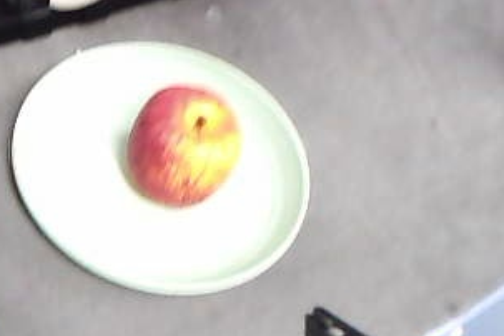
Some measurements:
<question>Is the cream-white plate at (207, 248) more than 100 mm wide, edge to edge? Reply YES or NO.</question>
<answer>YES</answer>
